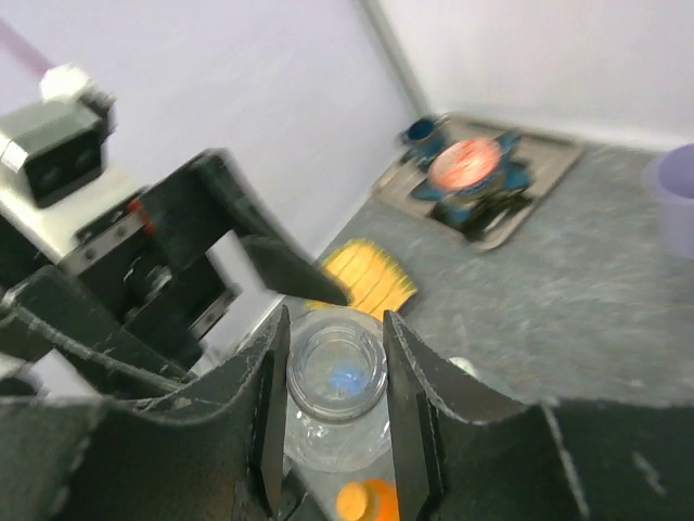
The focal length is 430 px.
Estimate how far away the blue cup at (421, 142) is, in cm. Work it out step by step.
True size ≈ 6.9 cm
Opposite edges: (410, 148), (442, 132)
Size in the image = √((442 − 410)² + (148 − 132)²) = 36 px
Depth = focal length × true size ÷ size in the image = 430 × 6.9 ÷ 36 = 82.4 cm
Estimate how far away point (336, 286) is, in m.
0.254
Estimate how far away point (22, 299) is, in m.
0.179
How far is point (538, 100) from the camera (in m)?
0.742
